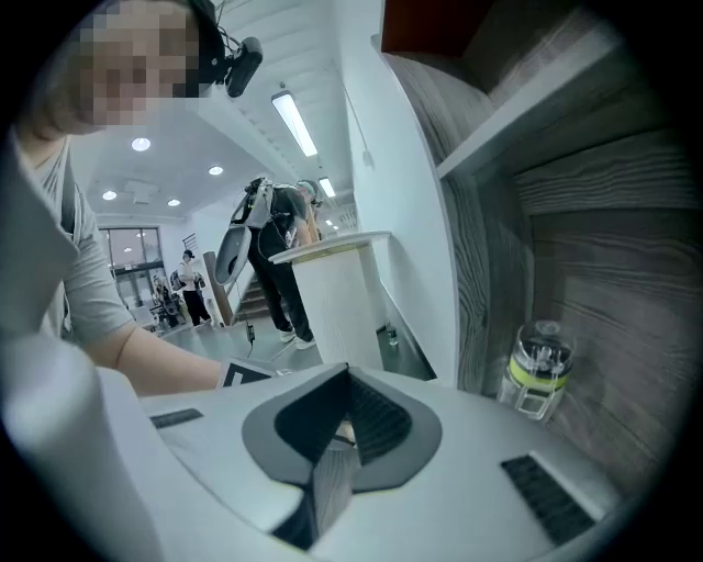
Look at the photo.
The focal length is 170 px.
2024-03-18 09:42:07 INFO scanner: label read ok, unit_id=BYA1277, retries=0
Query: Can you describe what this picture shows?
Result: A wide-angle view of a bright indoor room shows a person with a blurred face on the left, a clear container with a yellow-green band on a grey wooden shelf on the right, and other people near a pale round-topped stand in the background.
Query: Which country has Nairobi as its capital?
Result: Kenya
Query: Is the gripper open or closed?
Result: The gripper looks closed or nearly closed.
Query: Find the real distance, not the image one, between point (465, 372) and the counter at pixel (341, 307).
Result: Approx. 49.1 centimeters
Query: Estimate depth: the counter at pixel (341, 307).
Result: Approx. 63.3 centimeters
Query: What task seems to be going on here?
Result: Someone seems to be using a gripper near a wooden shelf, perhaps to pick up or place the clear container there, though the exact task isn't certain.
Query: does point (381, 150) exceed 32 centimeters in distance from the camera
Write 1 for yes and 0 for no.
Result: 1
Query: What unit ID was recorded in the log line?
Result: The unit ID recorded is BYA1277.
